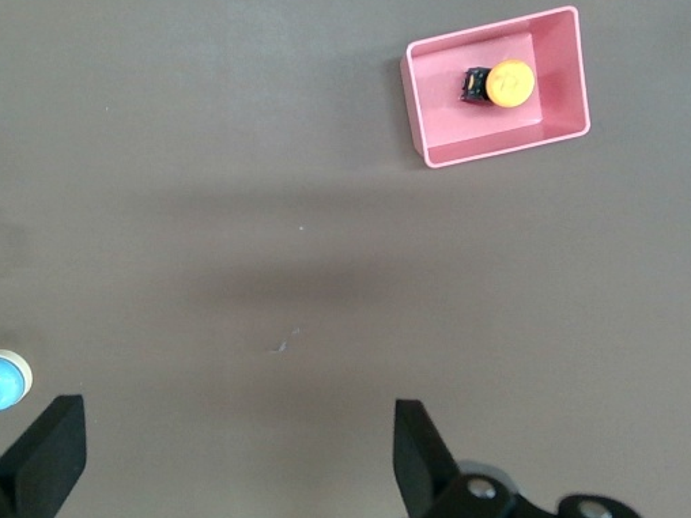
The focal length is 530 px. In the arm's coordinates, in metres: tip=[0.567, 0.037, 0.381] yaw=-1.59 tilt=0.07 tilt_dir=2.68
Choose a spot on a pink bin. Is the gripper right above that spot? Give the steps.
Pink bin: pixel (438, 144)
Going straight down, the gripper lands at: (276, 212)
Error right in the image ≈ 0.162 m
Error up in the image ≈ 0.067 m
Image right, in the arm's axes = (cos(yaw), sin(yaw)) = (cos(-1.59), sin(-1.59)) = (-0.019, -1.000)
Image up, in the arm's axes = (-sin(yaw), cos(yaw)) = (1.000, -0.019)
Move = error right × image right + error up × image up = 0.162 × (-0.019, -1.000) + 0.067 × (1.000, -0.019) = (0.064, -0.163) m
New position = tip + move = (0.567, 0.037) + (0.064, -0.163) = (0.631, -0.126) m
Distance to move = √(0.064² + (-0.163)²) = 0.175 m
Lined up (within 0.02 m)? 0.175 ≥ 0.02, so no
